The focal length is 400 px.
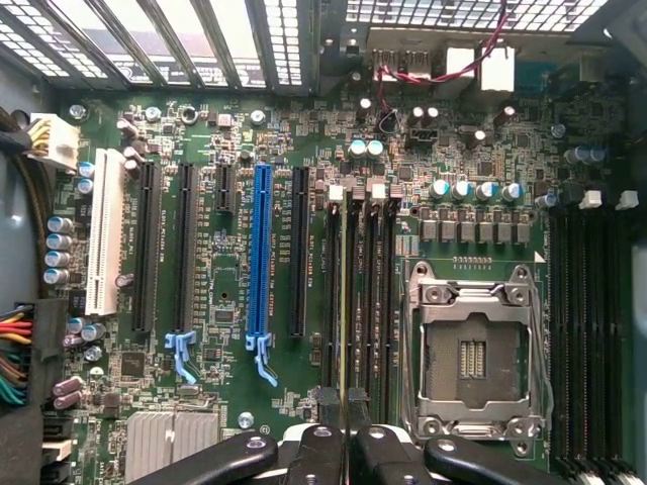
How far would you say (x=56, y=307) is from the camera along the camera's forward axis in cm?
20.4

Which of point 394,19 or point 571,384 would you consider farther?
point 571,384

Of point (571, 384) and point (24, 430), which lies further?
point (571, 384)

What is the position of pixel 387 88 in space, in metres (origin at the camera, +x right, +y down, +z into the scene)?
(0.036, -0.088, 0.219)

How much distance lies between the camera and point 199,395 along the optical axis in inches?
8.38

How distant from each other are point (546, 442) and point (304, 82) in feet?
0.770

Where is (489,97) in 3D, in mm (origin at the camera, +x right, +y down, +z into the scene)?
(88, -79, 208)

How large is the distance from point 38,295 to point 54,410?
0.204 ft

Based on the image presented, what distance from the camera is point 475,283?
0.716ft

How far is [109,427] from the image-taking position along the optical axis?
210 millimetres

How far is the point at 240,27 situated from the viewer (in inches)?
6.48

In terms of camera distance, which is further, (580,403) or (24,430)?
(580,403)

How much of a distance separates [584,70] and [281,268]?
0.191 metres

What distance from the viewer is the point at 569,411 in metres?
0.215

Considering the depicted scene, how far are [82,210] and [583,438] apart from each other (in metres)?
0.298

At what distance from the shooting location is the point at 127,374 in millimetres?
212

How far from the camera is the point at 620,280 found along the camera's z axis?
22.2 centimetres

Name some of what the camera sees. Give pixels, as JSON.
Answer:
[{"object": "ram", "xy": [345, 293]}]
